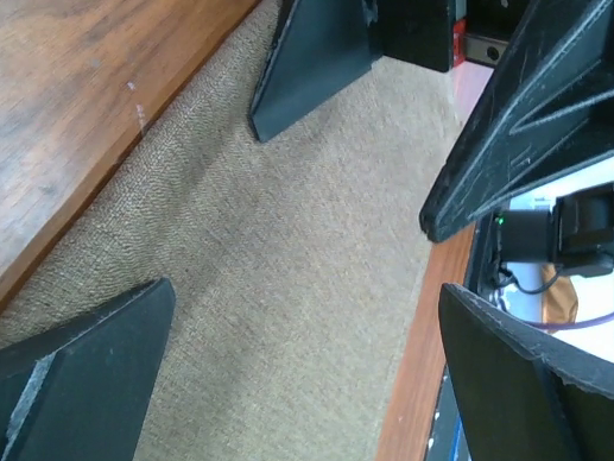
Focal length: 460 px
<question>What's the camera depth reading for the surface at (557,459)? Reply in plain English.</question>
<answer>Somewhere near 7 cm.</answer>
<question>I'd like to know the distance between the surface at (242,166) and the surface at (595,246). Reply in plain English.</question>
<answer>Around 40 cm.</answer>
<question>Camera distance of the surface at (97,164)? Reply in plain English.</question>
<answer>Estimated at 14 cm.</answer>
<question>Compute the norm of the vector from the surface at (97,164) to the surface at (417,178). Reply in plain English.</question>
<answer>They're about 26 cm apart.</answer>
<question>Guess how far the surface at (257,449) is from the lens. Reply in plain English.</question>
<answer>It's about 20 cm away.</answer>
